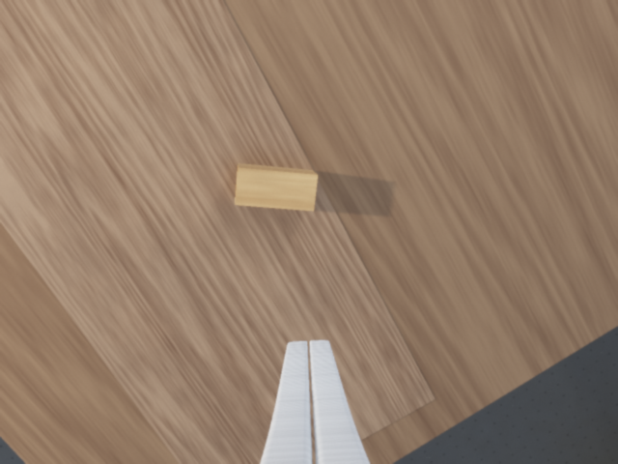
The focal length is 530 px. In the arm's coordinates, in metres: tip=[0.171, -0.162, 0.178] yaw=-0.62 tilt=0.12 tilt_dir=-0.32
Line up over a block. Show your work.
Block: at (275, 187)
Going straight down, the gripper lands at: (266, 204)
Gap right in the image ≈ 0.007 m
Gap up in the image ≈ 0.012 m
Image right, in the arm's axes = (cos(yaw), sin(yaw)) = (cos(-0.62), sin(-0.62)) = (0.814, -0.581)
Image up, in the arm's axes = (-sin(yaw), cos(yaw)) = (0.581, 0.814)
Move = gap right × image right + gap up × image up = 0.007 × (0.814, -0.581) + 0.012 × (0.581, 0.814) = (0.013, 0.006) m
New position = tip + move = (0.171, -0.162) + (0.013, 0.006) = (0.184, -0.156) m
Distance to move = √(0.013² + 0.006²) = 0.014 m
Lined up to begin with (within 0.02 m)? 0.014 < 0.02, so yes
